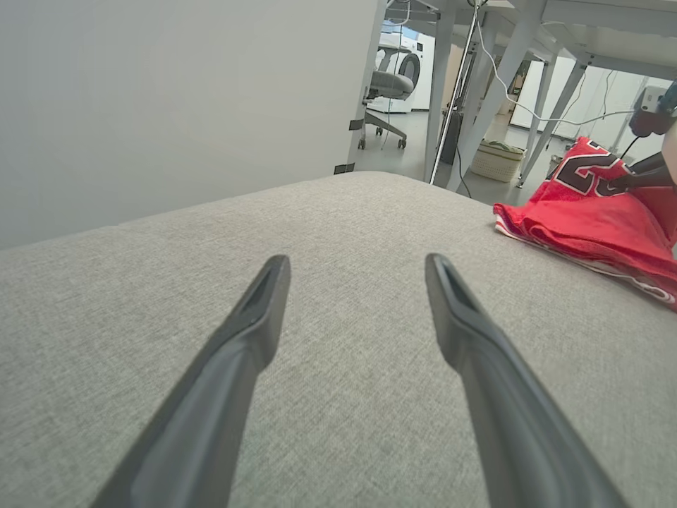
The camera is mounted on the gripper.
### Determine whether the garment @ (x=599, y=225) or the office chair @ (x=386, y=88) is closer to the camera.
The garment.

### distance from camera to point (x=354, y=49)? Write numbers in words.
Sixty-one centimetres.

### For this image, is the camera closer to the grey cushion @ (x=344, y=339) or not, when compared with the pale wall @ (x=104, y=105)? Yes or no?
Yes.

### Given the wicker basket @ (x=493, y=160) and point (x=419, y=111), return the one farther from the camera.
Point (x=419, y=111).

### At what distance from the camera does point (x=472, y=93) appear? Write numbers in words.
One hundred twenty-two centimetres.

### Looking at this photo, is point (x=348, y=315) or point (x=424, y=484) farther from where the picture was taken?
Point (x=348, y=315).

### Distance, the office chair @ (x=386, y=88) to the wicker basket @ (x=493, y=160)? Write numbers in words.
Eighty-three centimetres.

